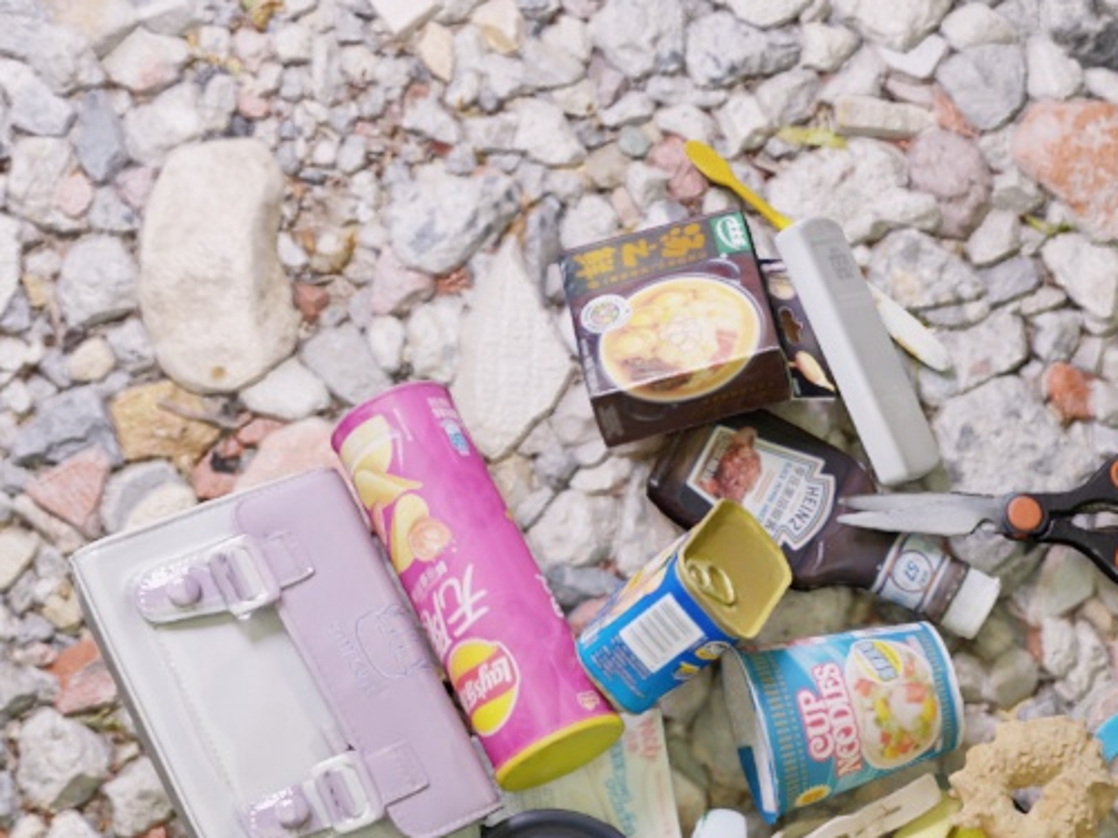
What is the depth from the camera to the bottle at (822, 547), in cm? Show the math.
Edge pixels: (670, 442), (994, 605)
Actual span across the line of sight ≈ 19.6 cm
Span in pixels = √((994 − 670)² + (605 − 442)²) = 363 px
Focal length ≈ 2050 px
Distance = focal length × actual span / span in pixels = 2050 × 19.6 / 363 = 110.7 cm
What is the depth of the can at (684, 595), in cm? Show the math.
Edge pixels: (597, 687), (771, 535)
Actual span across the line of sight ≈ 11.8 cm
Span in pixels = √((771 − 597)² + (687 − 535)²) = 231 px
Distance = focal length × actual span / span in pixels = 2050 × 11.8 / 231 = 104.7 cm
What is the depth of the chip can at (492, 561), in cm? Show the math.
Edge pixels: (383, 392), (573, 772)
Actual span across the line of sight ≈ 22.0 cm
Span in pixels = √((573 − 383)² + (772 − 392)²) = 425 px
Distance = focal length × actual span / span in pixels = 2050 × 22.0 / 425 = 106.1 cm
